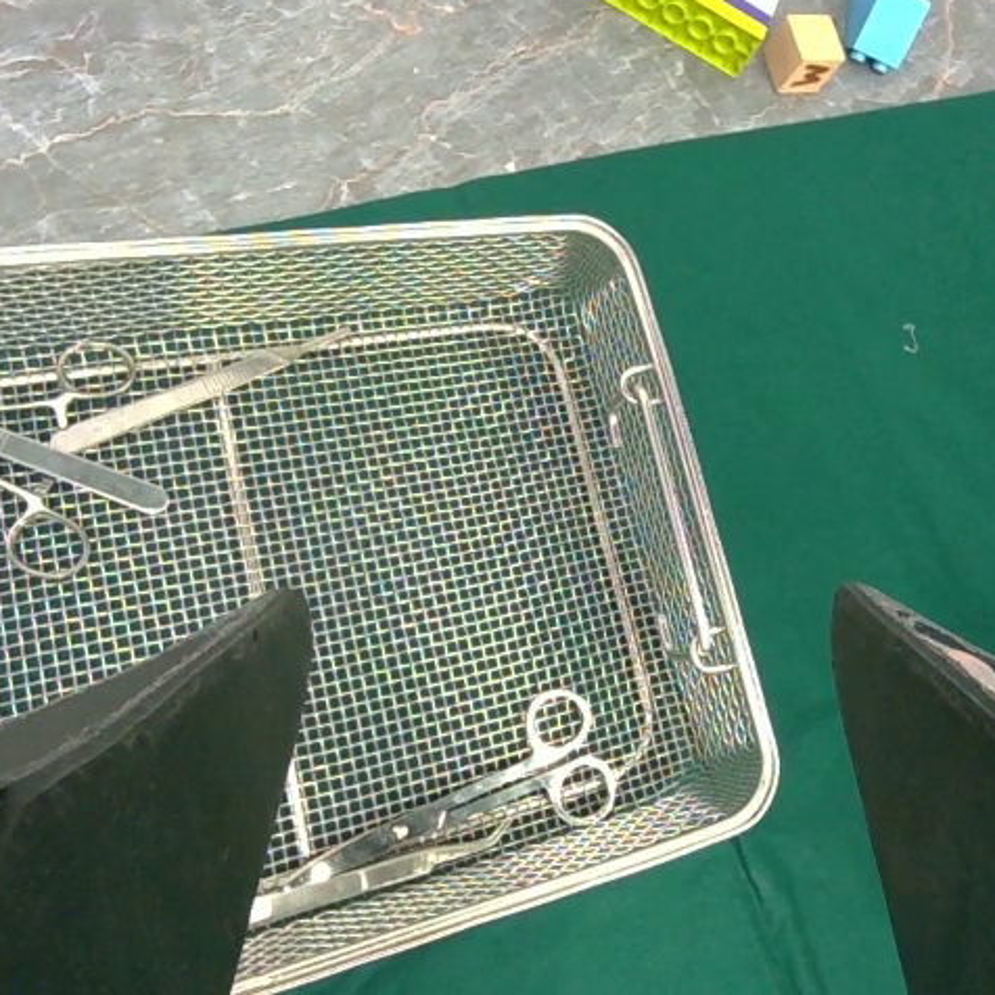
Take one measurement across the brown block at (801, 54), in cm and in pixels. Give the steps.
Actual span ≈ 4.5 cm
Edges: (764, 54), (845, 54)
Span in pixels = 845 - 764 = 81 px
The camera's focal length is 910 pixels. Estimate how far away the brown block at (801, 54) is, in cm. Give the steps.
Depth = focal length × actual span / span in pixels = 910 × 4.5 / 81 = 50.6 cm
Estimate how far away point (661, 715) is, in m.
0.399
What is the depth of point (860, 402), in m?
0.482
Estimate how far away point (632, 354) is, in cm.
38.0
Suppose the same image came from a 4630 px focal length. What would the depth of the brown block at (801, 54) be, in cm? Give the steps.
Depth = focal length × actual span / span in pixels = 4630 × 4.5 / 81 = 257.2 cm
